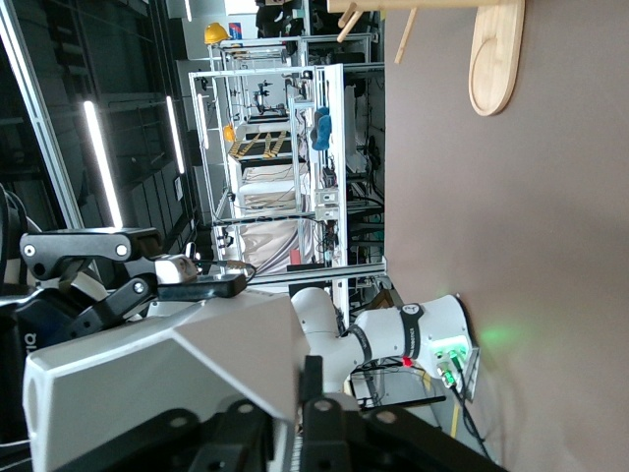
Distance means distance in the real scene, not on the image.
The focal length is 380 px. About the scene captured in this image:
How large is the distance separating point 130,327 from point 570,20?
623 millimetres

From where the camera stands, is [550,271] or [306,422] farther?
[550,271]

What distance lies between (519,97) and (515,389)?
1.716ft

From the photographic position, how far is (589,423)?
20.80 inches

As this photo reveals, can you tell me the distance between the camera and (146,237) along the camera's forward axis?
0.23m

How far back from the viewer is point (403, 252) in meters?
1.35

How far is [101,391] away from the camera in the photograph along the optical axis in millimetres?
146

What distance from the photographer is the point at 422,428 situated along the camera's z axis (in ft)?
0.34

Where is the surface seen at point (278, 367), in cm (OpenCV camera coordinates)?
(-1.4, 4.9, 14.3)

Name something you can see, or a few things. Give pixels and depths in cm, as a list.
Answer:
- rack (481, 39): 68.7 cm

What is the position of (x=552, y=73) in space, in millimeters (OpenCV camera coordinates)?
(337, -235, 538)

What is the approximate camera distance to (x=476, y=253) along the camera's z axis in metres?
0.82

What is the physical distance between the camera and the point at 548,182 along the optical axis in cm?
56.8

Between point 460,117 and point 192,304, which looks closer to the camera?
point 192,304

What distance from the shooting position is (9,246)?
0.746ft

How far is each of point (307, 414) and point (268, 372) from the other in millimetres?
31

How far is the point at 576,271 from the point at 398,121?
86.9cm

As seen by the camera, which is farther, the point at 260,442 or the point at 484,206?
the point at 484,206
